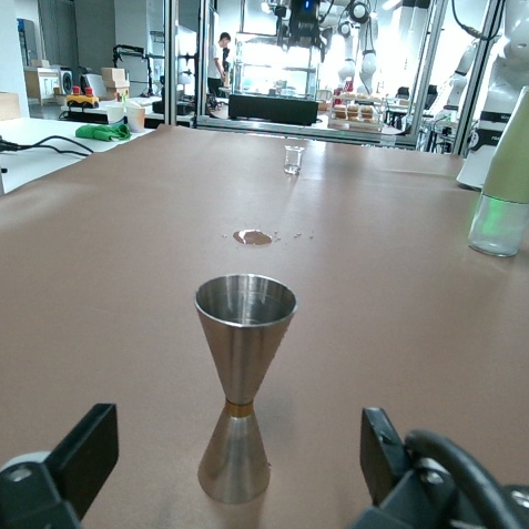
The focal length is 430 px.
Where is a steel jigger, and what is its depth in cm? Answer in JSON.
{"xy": [244, 385], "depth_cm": 20.8}
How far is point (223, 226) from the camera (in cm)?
65.0
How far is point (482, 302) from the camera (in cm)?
49.0
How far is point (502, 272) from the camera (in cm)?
58.1
